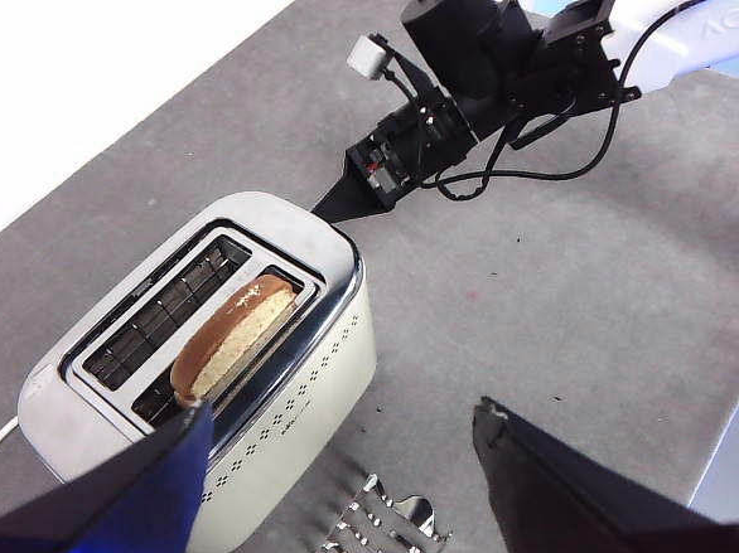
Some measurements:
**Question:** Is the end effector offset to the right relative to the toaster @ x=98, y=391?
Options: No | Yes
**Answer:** Yes

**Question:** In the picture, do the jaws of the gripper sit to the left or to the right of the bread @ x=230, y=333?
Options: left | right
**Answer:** right

